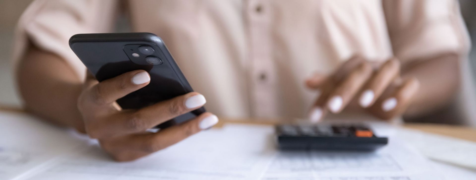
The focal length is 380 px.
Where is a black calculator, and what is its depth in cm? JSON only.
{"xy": [329, 137], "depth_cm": 44.7}
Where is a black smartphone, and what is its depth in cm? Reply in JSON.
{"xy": [131, 59], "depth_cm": 34.4}
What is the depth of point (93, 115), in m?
0.408
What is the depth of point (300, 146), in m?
0.454
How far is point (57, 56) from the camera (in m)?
0.653
